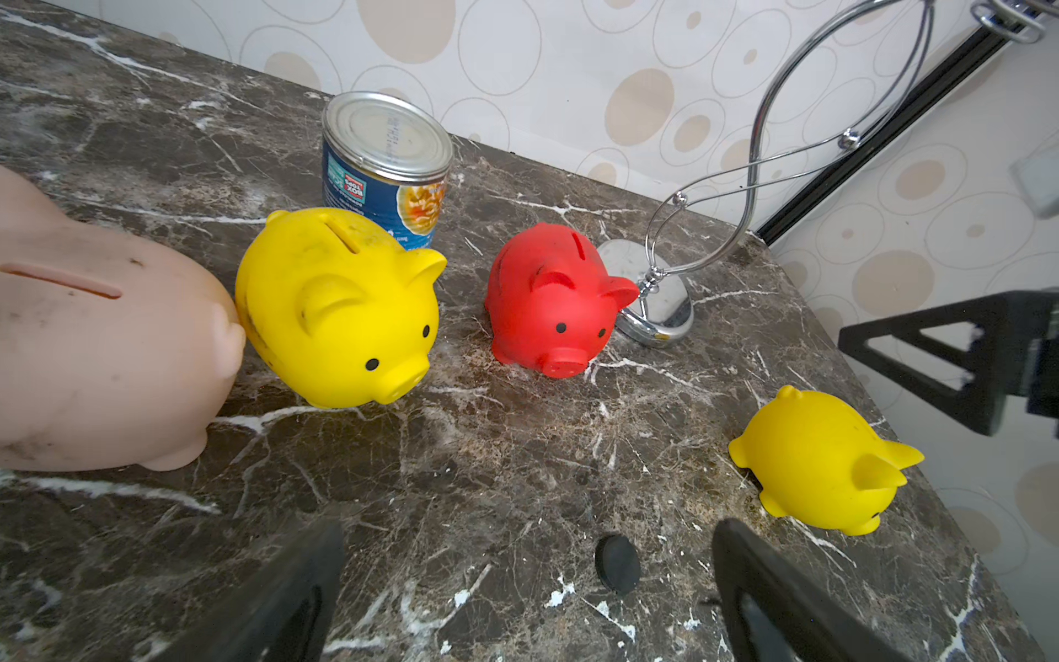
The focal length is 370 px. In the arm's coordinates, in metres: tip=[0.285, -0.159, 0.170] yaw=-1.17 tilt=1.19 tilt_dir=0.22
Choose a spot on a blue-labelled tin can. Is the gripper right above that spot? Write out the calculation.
Blue-labelled tin can: at (387, 167)
Where the gripper would land: (406, 600)
Error right in the image: about -0.072 m
Error up in the image: about 0.197 m
Image right, in the arm's axes = (cos(yaw), sin(yaw)) = (cos(-1.17), sin(-1.17)) = (0.390, -0.921)
Image up, in the arm's axes = (-sin(yaw), cos(yaw)) = (0.921, 0.390)
Move = error right * image right + error up * image up = -0.072 * (0.390, -0.921) + 0.197 * (0.921, 0.390) = (0.153, 0.143) m
Target = tip + move = (0.285, -0.159) + (0.153, 0.143) = (0.438, -0.016) m
Length of the move = sqrt(0.153^2 + 0.143^2) = 0.209 m
Lined up (within 0.02 m)? 0.209 >= 0.02, so no
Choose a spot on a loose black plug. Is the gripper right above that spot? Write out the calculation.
Loose black plug: at (616, 565)
Where the gripper would land: (406, 600)
Error right in the image: about 0.141 m
Error up in the image: about 0.024 m
Image right, in the arm's axes = (cos(yaw), sin(yaw)) = (cos(-1.17), sin(-1.17)) = (0.390, -0.921)
Image up, in the arm's axes = (-sin(yaw), cos(yaw)) = (0.921, 0.390)
Move = error right * image right + error up * image up = 0.141 * (0.390, -0.921) + 0.024 * (0.921, 0.390) = (0.077, -0.121) m
Target = tip + move = (0.285, -0.159) + (0.077, -0.121) = (0.362, -0.280) m
Length of the move = sqrt(0.077^2 + (-0.121)^2) = 0.143 m
Lined up (within 0.02 m)? 0.143 >= 0.02, so no
